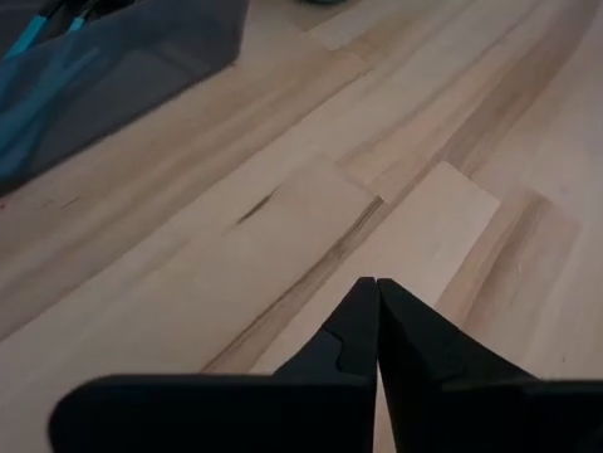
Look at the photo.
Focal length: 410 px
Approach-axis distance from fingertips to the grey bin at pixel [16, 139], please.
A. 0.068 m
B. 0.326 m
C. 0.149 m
A
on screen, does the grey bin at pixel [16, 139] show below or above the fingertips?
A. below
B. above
B
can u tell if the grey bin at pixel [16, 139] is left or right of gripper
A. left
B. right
A
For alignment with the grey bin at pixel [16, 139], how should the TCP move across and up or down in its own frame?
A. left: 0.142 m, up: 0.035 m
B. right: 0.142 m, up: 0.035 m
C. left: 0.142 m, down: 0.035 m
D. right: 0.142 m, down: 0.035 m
A
